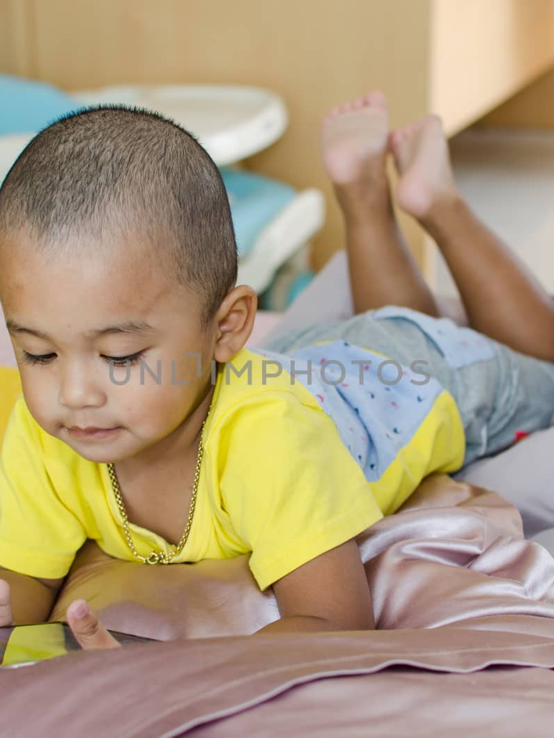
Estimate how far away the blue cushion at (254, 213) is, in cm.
284.7
